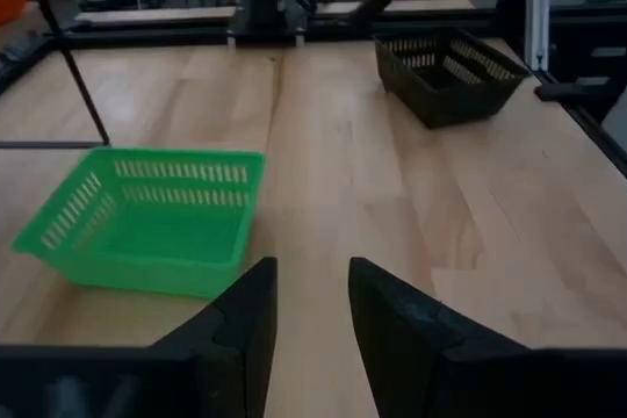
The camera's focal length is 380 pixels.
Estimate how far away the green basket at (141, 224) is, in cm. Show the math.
Real size ≈ 11.4 cm
Opposite edges: (129, 288), (144, 150)
Size in the image = sqrt((144 - 129)^2 + (288 - 150)^2) = 139 px
Depth = focal length * real size / size in the image = 380 * 11.4 / 139 = 31.2 cm
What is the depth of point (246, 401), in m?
0.061
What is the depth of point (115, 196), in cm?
33.8
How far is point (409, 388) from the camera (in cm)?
6.9
